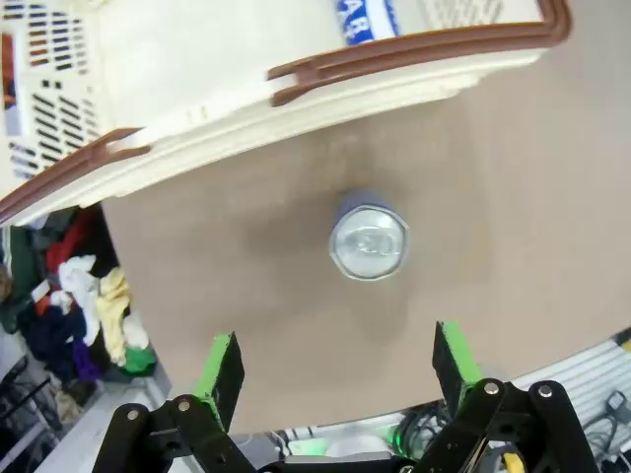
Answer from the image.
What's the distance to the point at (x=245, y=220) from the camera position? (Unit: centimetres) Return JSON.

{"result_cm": 37}

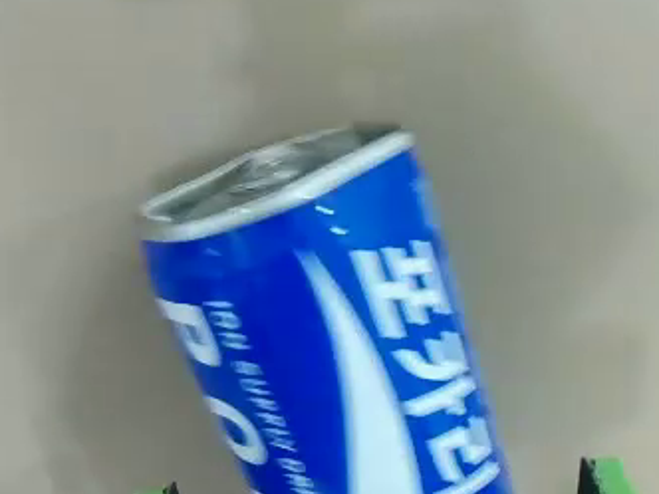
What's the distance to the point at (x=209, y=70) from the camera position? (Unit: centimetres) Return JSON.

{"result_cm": 15}

